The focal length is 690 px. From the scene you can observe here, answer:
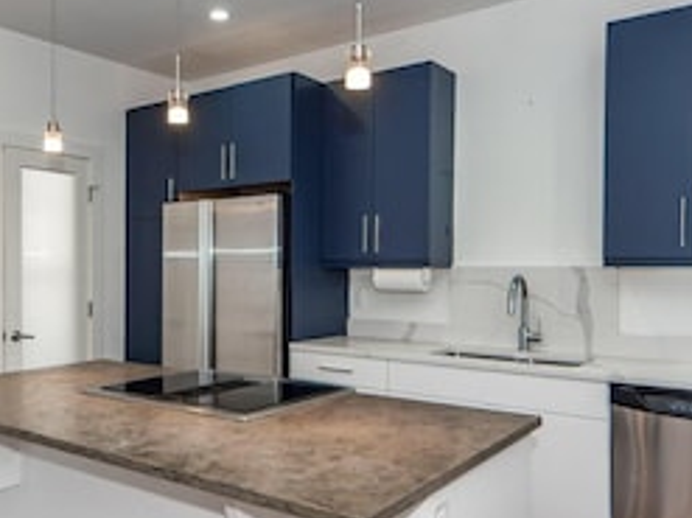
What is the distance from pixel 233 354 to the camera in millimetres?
3893

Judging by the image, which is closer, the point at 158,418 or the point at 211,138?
the point at 158,418

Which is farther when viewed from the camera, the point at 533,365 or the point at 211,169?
the point at 211,169

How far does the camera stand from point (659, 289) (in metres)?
3.40

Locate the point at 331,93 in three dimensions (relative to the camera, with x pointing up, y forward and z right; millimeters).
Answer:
(950, 4040, -116)

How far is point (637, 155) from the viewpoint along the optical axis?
3199mm

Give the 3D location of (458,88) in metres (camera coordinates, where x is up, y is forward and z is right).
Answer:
(0.94, 3.94, 0.58)

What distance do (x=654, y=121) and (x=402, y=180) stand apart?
1193 mm

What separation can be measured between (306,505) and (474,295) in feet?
8.93

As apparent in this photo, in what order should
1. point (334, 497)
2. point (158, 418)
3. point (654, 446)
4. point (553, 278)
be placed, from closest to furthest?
point (334, 497), point (158, 418), point (654, 446), point (553, 278)

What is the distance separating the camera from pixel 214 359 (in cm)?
396

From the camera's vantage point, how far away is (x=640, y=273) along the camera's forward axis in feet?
11.3

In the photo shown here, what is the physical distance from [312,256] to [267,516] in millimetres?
2396

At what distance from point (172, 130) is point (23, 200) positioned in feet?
3.33

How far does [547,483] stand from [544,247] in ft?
3.98

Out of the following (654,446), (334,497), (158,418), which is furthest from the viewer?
(654,446)

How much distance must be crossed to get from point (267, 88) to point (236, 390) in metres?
2.14

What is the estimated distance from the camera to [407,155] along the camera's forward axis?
3741 millimetres

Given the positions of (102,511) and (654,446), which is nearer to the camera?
(102,511)

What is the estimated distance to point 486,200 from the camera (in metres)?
3.85

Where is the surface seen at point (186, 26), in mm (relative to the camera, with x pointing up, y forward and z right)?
(1330, 3918, -947)

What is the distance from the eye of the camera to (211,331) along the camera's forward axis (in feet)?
13.1

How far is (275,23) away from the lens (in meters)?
3.94
